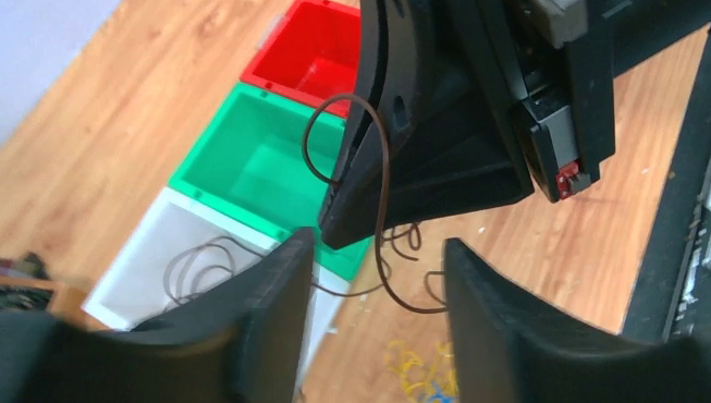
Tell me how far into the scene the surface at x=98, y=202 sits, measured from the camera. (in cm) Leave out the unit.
53.2

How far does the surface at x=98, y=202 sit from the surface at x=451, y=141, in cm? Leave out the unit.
49.9

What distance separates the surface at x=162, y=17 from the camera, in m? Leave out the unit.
0.623

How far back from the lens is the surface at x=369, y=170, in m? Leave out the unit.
0.147

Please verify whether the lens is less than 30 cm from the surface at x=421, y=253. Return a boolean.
false

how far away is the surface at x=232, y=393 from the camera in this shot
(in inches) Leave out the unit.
2.8

